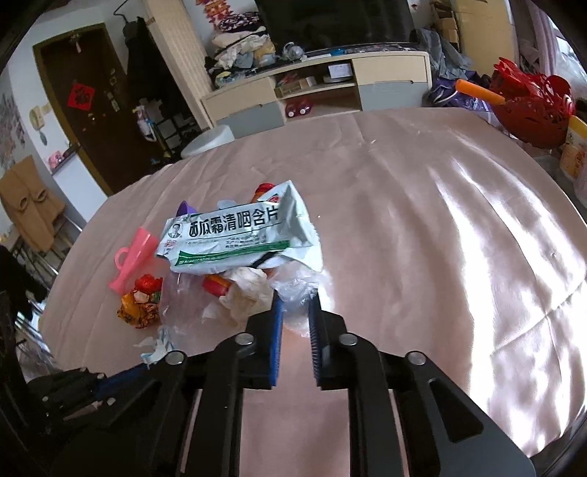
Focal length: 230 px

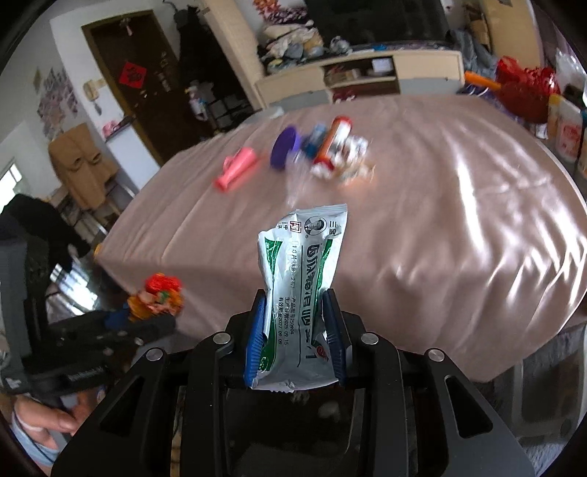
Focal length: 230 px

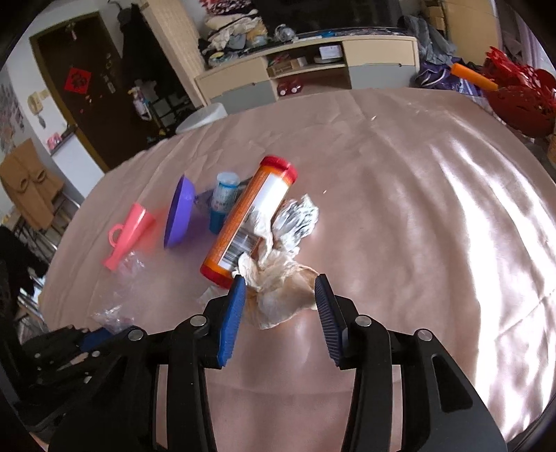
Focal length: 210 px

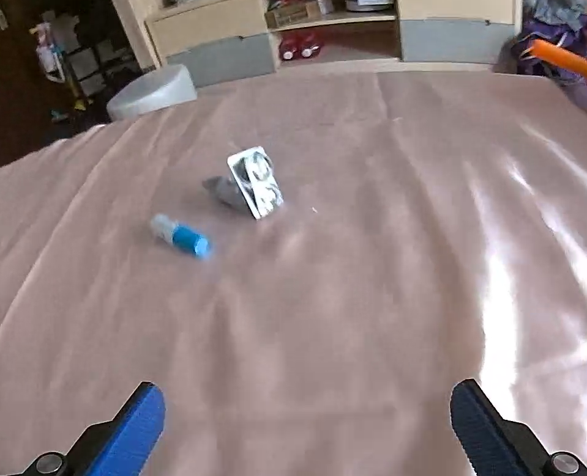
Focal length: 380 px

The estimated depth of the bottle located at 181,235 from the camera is 28 cm.
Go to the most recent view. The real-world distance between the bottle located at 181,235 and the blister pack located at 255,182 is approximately 7 cm.
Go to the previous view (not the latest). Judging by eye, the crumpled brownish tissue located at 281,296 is 12 cm from the camera.
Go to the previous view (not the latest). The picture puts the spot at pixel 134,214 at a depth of 22 cm.
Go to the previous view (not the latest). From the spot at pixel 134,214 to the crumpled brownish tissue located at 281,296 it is 21 cm.
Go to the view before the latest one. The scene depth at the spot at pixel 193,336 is 7 cm.
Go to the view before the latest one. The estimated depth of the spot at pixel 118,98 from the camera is 148 cm.
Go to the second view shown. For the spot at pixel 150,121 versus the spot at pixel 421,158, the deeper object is the spot at pixel 150,121.
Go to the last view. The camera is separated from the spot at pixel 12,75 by 172 cm.
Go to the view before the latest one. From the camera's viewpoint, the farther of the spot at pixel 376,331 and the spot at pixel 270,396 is the spot at pixel 270,396.
